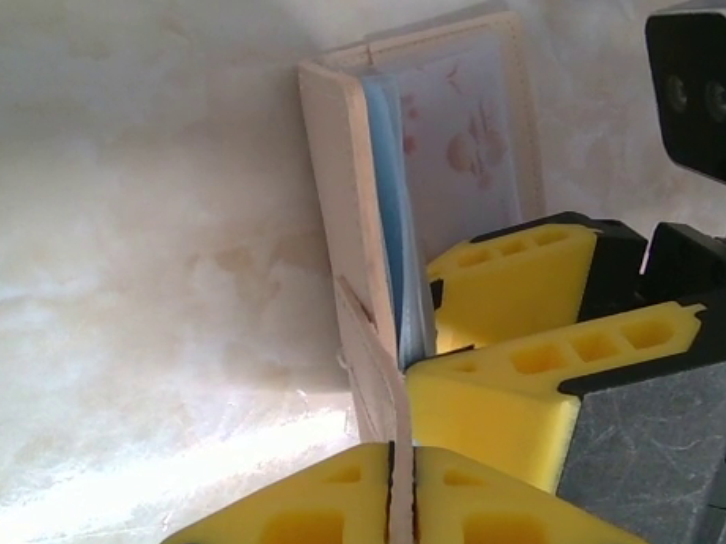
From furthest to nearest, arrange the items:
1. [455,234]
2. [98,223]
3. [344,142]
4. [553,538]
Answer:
1. [455,234]
2. [98,223]
3. [344,142]
4. [553,538]

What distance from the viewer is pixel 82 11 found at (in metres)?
0.139

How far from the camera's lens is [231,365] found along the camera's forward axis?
0.570 feet

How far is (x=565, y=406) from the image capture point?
0.111 m

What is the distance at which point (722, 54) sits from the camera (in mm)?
128

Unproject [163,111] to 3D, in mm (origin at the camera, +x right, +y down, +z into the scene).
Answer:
(-48, -39, 152)

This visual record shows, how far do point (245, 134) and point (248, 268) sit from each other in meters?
0.036

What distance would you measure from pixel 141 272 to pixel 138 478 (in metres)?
0.054

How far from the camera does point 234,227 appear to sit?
6.58 inches

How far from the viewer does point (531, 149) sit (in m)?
0.225

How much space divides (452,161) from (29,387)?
0.448 feet

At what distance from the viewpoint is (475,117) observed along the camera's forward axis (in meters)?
0.208

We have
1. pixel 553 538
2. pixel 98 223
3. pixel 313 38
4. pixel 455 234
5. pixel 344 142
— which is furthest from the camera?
pixel 455 234

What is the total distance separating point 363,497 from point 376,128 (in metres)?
0.073

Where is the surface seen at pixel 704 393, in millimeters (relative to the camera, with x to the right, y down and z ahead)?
(63, 22, 111)

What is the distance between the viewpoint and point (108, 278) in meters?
0.152

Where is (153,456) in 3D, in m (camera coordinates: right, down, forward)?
(-0.054, 0.048, 0.166)

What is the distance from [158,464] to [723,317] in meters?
0.141

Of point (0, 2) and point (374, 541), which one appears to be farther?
point (0, 2)

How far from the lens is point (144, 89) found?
14.8 cm

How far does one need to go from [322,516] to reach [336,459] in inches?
0.58

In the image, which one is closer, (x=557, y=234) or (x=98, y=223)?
(x=98, y=223)

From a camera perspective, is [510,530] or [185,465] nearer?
[510,530]
